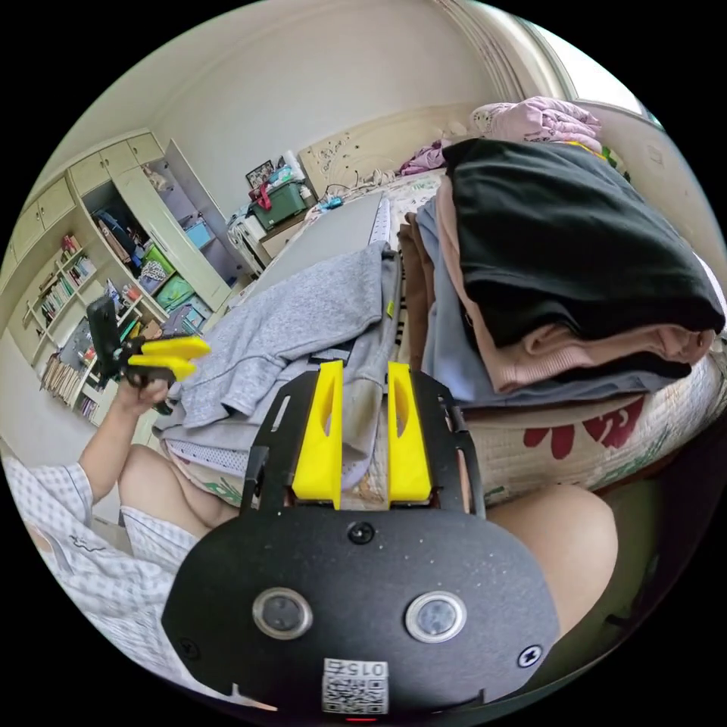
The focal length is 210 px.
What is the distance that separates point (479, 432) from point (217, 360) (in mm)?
496

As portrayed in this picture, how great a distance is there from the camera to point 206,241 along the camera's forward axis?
6.479ft

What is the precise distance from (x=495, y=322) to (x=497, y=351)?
0.02 metres

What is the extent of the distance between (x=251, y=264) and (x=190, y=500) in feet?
7.67

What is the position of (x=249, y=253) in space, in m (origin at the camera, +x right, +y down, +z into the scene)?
(-1.195, -1.229, 1.868)

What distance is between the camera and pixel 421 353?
9.28 inches

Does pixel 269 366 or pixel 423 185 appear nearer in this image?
pixel 269 366

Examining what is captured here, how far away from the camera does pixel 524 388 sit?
5.99 inches

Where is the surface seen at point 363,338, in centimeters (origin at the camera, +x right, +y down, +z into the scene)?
(-0.1, -4.7, 30.5)

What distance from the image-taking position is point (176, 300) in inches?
67.10

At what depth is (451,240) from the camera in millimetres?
205

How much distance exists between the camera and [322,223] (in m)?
1.05

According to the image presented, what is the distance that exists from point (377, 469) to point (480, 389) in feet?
0.45

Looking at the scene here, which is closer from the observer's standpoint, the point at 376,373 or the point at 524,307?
the point at 524,307

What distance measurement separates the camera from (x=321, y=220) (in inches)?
44.43

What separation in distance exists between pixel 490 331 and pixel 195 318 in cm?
283.0

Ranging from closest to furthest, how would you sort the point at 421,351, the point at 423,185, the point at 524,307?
the point at 524,307 → the point at 421,351 → the point at 423,185

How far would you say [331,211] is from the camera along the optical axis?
4.118ft

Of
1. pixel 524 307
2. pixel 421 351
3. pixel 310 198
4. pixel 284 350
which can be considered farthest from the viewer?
pixel 310 198

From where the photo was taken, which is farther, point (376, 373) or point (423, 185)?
point (423, 185)

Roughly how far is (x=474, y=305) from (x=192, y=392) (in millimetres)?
502

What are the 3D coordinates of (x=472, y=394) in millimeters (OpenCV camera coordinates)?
(97, 21, 175)

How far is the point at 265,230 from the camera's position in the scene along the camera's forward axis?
1837mm
